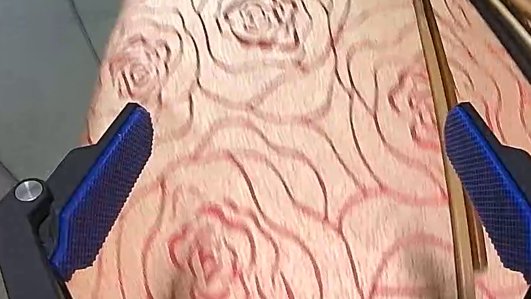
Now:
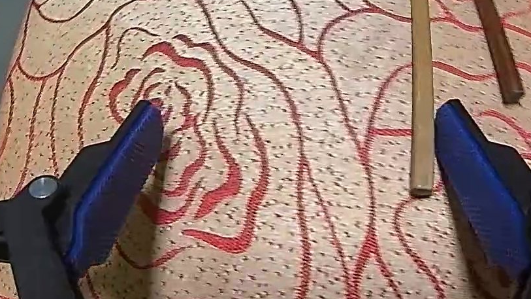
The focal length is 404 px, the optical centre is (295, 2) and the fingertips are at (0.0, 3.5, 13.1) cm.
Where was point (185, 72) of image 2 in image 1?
[232, 234]
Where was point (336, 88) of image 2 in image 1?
[350, 256]
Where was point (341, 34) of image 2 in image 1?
[357, 211]
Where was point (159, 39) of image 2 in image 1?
[209, 201]
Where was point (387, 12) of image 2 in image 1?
[395, 192]
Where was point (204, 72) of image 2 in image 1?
[248, 235]
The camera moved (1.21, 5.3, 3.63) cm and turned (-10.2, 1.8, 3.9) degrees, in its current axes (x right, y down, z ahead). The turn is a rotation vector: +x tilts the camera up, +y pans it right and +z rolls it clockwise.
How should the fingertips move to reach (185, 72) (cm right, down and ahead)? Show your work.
Match in image 1: (232, 234)
Lens distortion: too large to triangulate
Depth ~ 14.4 cm
Right of the camera = (x - centre x) * depth / focal length = (185 - 295) * 14.4 / 404 = -3.9 cm
Down from the camera = (y - centre y) * depth / focal length = (72 - 2) * 14.4 / 404 = 2.5 cm
Offset = (right, down, depth) - fingertips = (-3.9, 2.5, 14.4) - (0.0, 3.5, 13.1) = (-3.9, -1.0, 1.3) cm
Between the fingers? no
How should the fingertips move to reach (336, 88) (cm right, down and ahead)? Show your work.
Match in image 1: (350, 256)
Lens distortion: too large to triangulate
Depth ~ 13.5 cm
Right of the camera = (x - centre x) * depth / focal length = (336 - 295) * 13.5 / 404 = 1.4 cm
Down from the camera = (y - centre y) * depth / focal length = (88 - 2) * 13.5 / 404 = 2.9 cm
Offset = (right, down, depth) - fingertips = (1.4, 2.9, 13.5) - (0.0, 3.5, 13.1) = (1.4, -0.6, 0.4) cm
Between the fingers? maybe
